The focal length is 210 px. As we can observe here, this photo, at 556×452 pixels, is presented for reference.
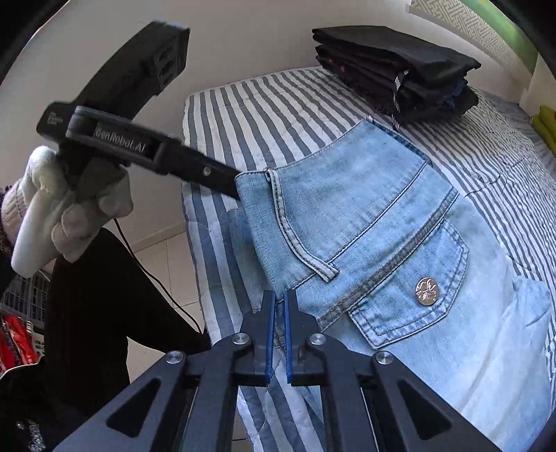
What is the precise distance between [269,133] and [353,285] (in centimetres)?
23.3

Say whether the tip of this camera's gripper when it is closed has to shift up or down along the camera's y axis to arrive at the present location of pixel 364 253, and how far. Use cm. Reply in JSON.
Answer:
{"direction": "up", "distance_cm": 2.7}

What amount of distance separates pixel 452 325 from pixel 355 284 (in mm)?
88

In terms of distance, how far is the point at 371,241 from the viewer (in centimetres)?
15.1

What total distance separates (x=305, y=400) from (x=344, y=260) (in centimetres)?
10.0

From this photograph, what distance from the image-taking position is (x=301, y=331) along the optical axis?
0.086 meters

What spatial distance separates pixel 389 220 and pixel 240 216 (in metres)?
0.128

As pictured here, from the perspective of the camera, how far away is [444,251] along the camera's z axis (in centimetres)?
13.5

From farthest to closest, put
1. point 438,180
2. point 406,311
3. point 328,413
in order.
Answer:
point 438,180 > point 406,311 > point 328,413

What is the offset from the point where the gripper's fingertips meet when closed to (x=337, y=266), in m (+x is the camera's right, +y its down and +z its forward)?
(0.040, -0.019, 0.017)

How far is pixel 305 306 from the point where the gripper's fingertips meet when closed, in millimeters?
17

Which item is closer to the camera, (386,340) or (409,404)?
(409,404)

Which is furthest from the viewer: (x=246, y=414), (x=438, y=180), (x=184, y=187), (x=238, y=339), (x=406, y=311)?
(x=184, y=187)

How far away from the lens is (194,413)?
0.134 feet

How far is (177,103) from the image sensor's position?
0.372 metres

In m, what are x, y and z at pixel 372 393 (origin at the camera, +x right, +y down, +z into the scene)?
(0.032, 0.052, 0.055)

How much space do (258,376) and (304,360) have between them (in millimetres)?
18

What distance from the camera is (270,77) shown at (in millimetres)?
363

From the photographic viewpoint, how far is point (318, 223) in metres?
0.164

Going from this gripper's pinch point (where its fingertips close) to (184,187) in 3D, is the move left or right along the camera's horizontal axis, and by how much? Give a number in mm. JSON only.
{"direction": "left", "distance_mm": 116}

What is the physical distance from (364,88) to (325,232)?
27.9cm

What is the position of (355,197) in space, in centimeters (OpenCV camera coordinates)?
(6.5, -3.7, 17.3)

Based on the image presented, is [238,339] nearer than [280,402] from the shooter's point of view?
Yes

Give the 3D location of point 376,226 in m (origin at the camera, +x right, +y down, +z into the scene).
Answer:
(0.076, -0.011, 0.157)

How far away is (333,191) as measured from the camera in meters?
0.178

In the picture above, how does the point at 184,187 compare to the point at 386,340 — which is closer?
the point at 386,340

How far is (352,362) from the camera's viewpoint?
2.53 inches
